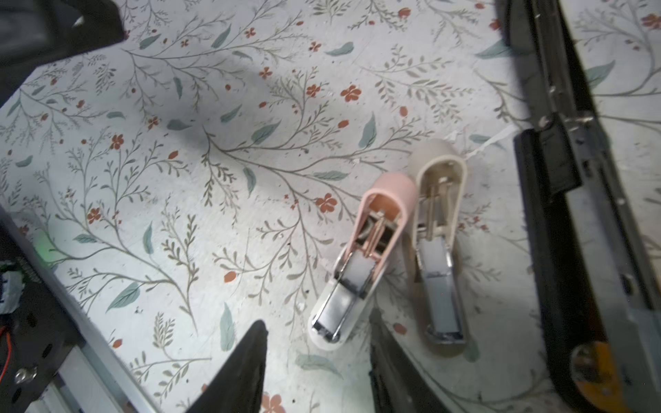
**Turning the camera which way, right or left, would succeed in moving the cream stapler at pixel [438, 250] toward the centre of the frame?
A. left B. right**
B

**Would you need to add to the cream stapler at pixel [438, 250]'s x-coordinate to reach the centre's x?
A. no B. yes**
A

